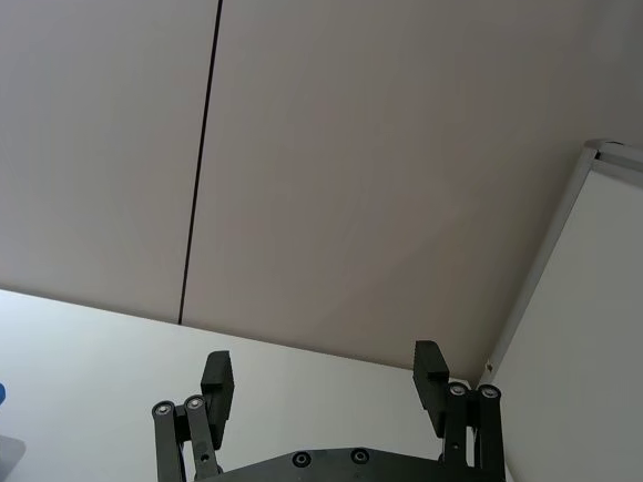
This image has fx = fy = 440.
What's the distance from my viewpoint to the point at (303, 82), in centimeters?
49 cm

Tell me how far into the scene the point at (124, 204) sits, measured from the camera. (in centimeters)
54 cm

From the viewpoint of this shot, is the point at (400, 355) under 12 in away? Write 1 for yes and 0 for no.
0

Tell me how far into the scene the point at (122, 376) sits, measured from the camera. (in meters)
0.49 m

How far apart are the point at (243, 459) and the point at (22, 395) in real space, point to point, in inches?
9 in

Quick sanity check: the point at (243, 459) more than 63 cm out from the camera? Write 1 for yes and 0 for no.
0

